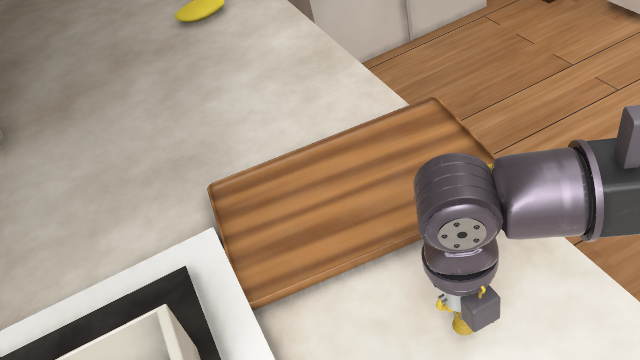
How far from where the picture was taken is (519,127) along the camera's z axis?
2.180 m

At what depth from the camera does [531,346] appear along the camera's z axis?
0.574 meters

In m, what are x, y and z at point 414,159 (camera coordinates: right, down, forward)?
(0.134, -0.029, 0.798)

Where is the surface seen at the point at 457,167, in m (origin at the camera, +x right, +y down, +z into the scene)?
(0.112, -0.010, 0.460)

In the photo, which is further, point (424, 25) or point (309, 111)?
point (424, 25)

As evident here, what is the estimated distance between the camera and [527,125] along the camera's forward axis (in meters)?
2.178

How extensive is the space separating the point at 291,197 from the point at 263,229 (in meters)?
0.065

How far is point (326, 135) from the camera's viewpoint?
892 millimetres

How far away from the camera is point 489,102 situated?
2326 millimetres

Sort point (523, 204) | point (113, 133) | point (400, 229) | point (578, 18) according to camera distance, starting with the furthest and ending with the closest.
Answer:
1. point (578, 18)
2. point (113, 133)
3. point (400, 229)
4. point (523, 204)

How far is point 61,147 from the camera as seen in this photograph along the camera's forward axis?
1.030 m

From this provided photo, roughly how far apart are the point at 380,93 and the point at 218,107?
294 millimetres

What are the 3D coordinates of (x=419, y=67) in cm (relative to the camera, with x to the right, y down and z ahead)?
(46.1, -52.2, 261.3)

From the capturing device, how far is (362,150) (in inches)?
32.88

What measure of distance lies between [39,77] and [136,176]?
0.519 meters

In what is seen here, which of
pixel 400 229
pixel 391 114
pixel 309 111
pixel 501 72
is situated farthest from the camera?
pixel 501 72

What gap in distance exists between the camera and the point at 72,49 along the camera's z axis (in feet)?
4.352

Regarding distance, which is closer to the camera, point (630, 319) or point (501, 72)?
point (630, 319)

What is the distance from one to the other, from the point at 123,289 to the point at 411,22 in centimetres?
227.3

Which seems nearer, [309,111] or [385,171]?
[385,171]

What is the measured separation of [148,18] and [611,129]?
1657 millimetres

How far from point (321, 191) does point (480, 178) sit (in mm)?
360

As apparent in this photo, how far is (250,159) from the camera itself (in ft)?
2.916
